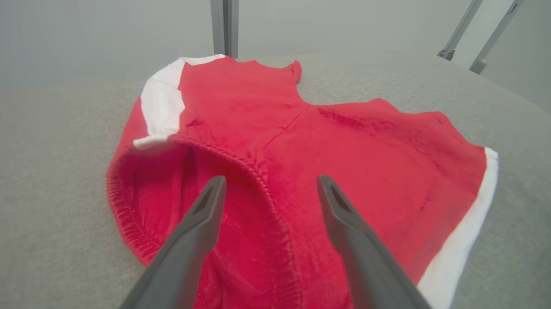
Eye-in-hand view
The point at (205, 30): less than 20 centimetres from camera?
No
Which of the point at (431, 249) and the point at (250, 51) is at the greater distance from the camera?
The point at (250, 51)
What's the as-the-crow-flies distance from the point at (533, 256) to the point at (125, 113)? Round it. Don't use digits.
Thirty-eight centimetres
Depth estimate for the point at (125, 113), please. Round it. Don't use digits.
Twenty-two centimetres
